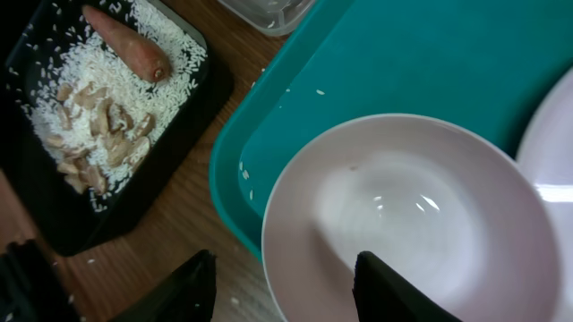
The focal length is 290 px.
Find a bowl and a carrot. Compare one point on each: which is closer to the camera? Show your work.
Bowl: at (398, 188), depth ≈ 16.7 cm
Carrot: at (140, 53), depth ≈ 21.0 cm
Depths: 16.7 < 21.0
Answer: bowl
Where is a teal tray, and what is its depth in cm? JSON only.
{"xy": [460, 62], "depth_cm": 16.4}
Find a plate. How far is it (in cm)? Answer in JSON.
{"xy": [546, 148], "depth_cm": 13.8}
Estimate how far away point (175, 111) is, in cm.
22.7
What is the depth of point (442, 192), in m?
0.157
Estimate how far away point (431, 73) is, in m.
0.169
